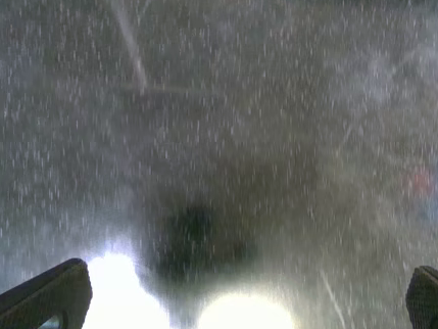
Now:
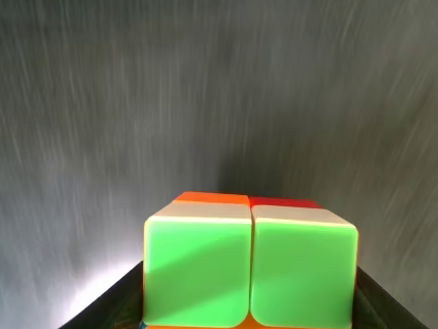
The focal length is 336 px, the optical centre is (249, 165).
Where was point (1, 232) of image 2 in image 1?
[345, 99]
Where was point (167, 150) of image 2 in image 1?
[436, 77]
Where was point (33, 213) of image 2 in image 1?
[363, 93]
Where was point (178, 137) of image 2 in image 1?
out of view
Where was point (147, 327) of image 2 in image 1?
moved
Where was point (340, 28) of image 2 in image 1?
out of view
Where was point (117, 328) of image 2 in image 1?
on the gripper
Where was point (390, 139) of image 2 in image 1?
out of view
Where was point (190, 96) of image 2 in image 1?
out of view
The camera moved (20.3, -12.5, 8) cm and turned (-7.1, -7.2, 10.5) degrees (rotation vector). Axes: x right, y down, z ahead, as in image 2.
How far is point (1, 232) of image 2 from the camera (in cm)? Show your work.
In image 1: (345, 99)
Lens distortion: small
Corrected for the turn = (345, 99) rotated by (7.1, 7.2, -10.5) degrees = (378, 29)
Disparity in x = 378 - 1 = 377 px
Pixels from centre = 378 - 249 = 129 px
Depth = (focal length * move right - pixels from centre * move ahead) / disparity = (336 * 20.3 - 129 * 8) / 377 = (6820.8 - 1032) / 377 = 5788.8 / 377 = 15.4 cm
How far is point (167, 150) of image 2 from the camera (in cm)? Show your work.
In image 1: (436, 77)
Lens distortion: small
Corrected for the turn = (436, 77) rotated by (7.1, 7.2, -10.5) degrees = (481, -21)
Disparity in x = 481 - 167 = 314 px
Pixels from centre = 481 - 249 = 232 px
Depth = (focal length * move right - pixels from centre * move ahead) / disparity = (336 * 20.3 - 232 * 8) / 314 = (6820.8 - 1856) / 314 = 4964.8 / 314 = 15.8 cm
